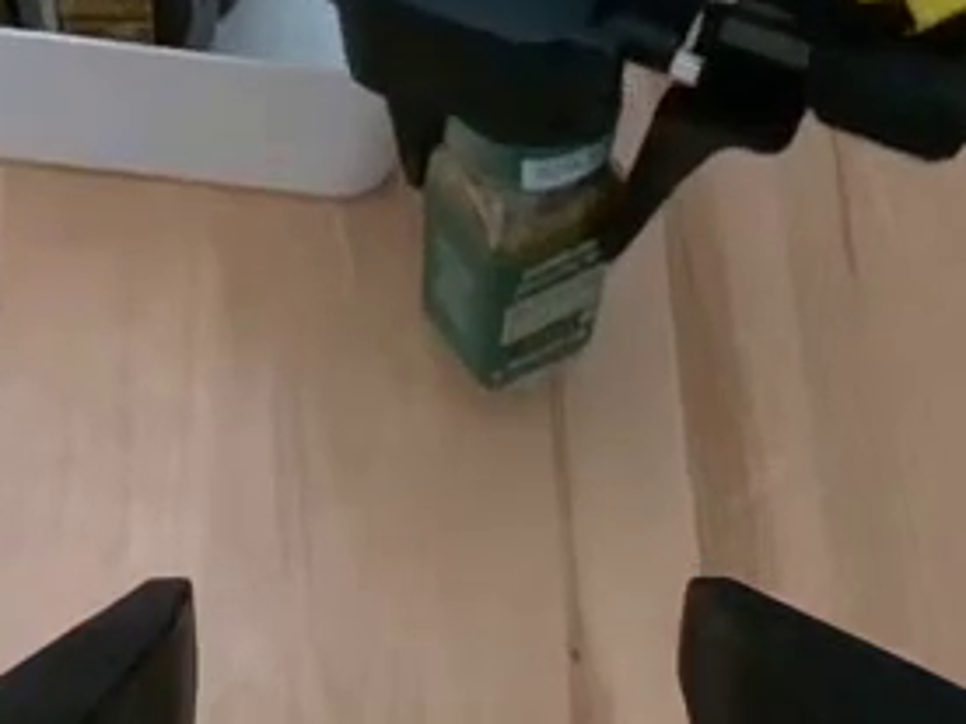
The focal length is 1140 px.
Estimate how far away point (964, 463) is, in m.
0.397
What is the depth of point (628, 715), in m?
0.359
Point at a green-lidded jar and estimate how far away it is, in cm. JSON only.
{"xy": [516, 264], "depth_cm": 30.4}
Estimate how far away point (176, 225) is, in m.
0.393
